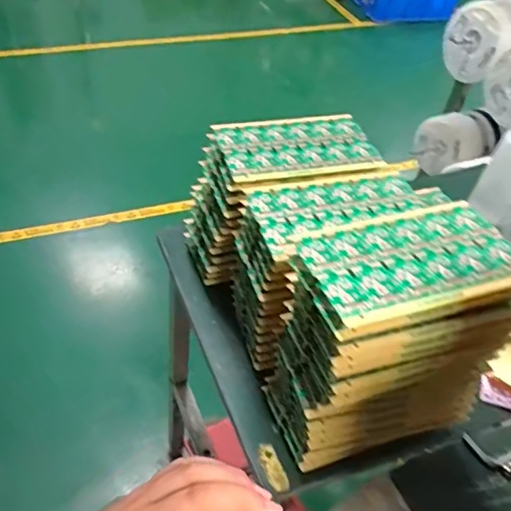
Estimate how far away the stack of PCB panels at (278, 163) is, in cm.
64.4
